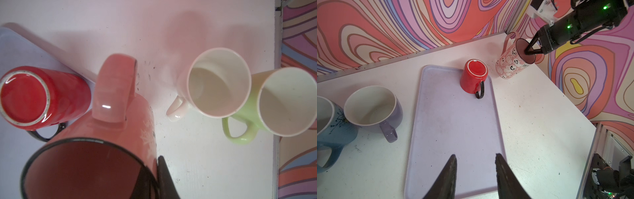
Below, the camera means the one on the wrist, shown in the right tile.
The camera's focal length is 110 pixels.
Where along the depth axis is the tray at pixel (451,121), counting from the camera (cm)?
35.1 centimetres.
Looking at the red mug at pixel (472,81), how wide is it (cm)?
8.2 centimetres, roughly.
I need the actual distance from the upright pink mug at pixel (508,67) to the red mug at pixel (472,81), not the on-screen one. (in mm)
Roughly 136 millimetres in a straight line.
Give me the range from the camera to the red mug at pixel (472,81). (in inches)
The red mug at pixel (472,81) sits about 14.4 inches away.
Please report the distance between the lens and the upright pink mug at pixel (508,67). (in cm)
About 38.4 centimetres.
